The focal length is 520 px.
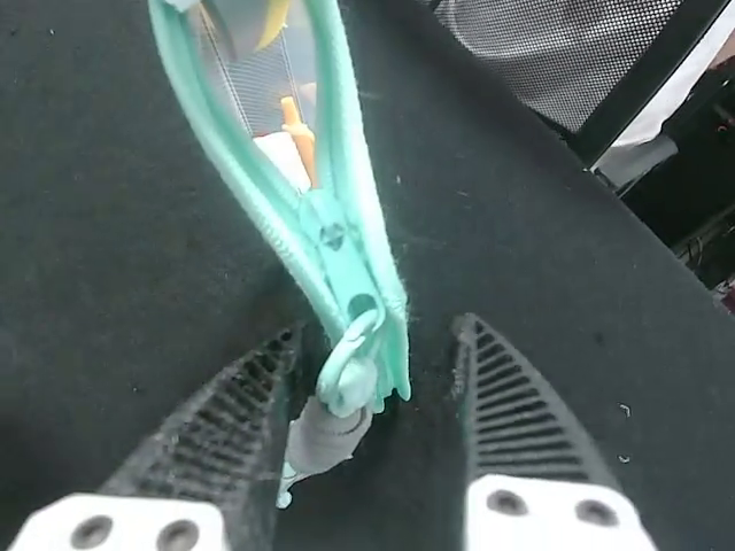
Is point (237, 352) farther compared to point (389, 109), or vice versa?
point (389, 109)

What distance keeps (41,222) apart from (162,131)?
0.098 metres

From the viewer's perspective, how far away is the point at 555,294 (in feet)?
1.222

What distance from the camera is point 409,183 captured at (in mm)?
390

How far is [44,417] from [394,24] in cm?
44.2

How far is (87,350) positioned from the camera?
10.15 inches

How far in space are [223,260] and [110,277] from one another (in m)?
0.060

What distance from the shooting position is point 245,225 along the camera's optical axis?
324 millimetres

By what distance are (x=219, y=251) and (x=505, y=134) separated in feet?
0.923

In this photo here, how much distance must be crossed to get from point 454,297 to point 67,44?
31.9 cm

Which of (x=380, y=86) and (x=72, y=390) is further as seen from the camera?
(x=380, y=86)

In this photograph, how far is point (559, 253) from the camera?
397 mm

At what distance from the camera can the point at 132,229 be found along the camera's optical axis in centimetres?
30.0

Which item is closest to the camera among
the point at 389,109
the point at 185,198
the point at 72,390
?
the point at 72,390

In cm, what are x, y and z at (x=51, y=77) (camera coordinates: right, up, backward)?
(-20.4, 12.6, -34.3)

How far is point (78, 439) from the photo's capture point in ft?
0.775

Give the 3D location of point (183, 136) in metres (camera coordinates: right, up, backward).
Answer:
(-0.119, 0.089, -0.349)

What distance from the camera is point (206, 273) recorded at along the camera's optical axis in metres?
0.299

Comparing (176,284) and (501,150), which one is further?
(501,150)

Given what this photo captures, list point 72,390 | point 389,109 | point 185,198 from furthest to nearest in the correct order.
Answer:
point 389,109, point 185,198, point 72,390

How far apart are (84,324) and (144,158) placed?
117 millimetres

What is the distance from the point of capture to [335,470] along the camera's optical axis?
10.28 inches

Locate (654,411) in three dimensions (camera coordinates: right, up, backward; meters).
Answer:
(0.191, -0.093, -0.342)
